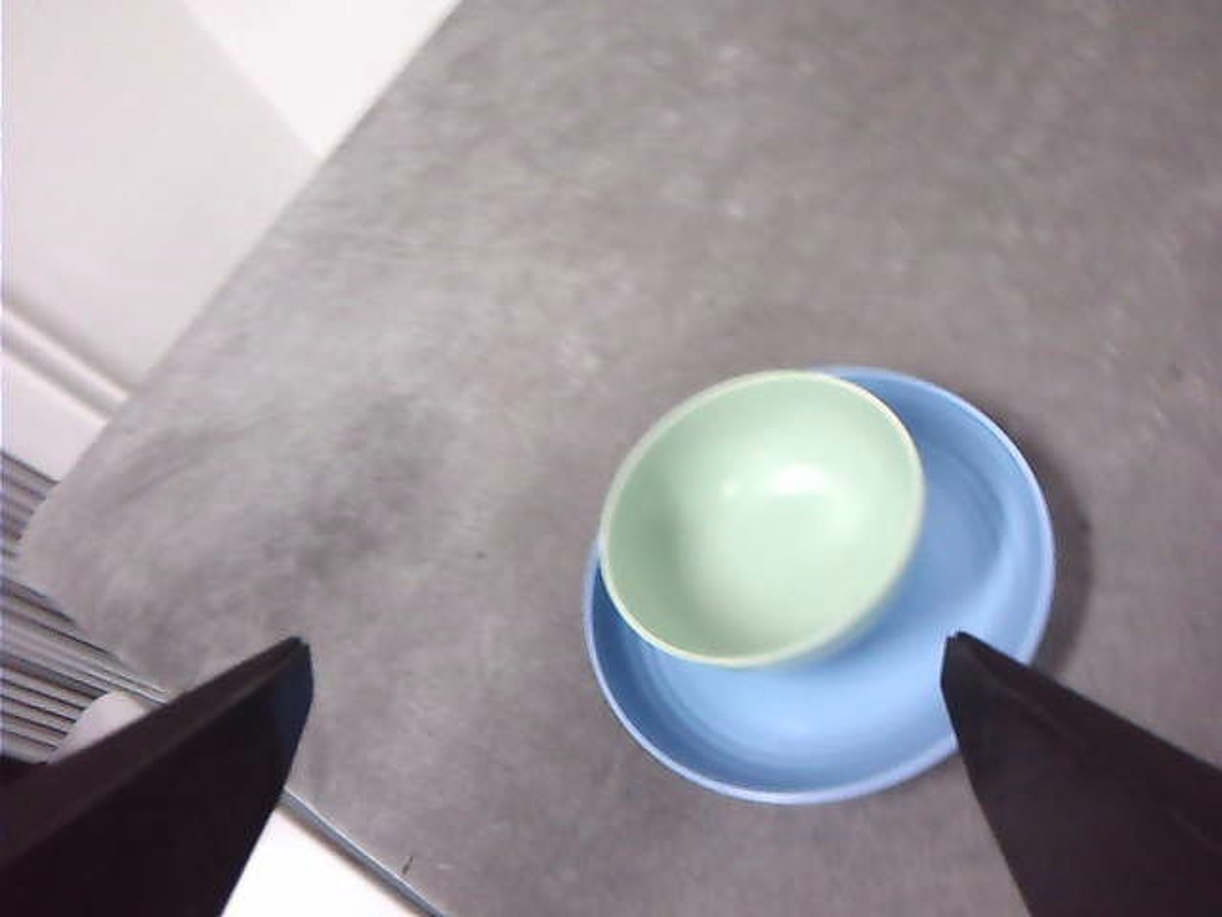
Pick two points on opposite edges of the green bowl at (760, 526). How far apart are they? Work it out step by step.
Real size ≈ 13.2 cm
Edge pixels: (602, 518), (921, 518)
Size in the image = 921 - 602 = 319 px
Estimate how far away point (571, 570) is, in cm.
44.8
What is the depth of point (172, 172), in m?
1.270
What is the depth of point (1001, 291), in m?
0.422
